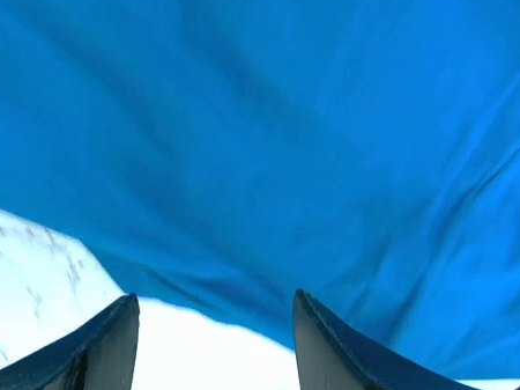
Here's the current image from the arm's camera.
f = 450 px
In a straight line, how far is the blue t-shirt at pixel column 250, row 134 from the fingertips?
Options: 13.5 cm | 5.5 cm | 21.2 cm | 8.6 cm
8.6 cm
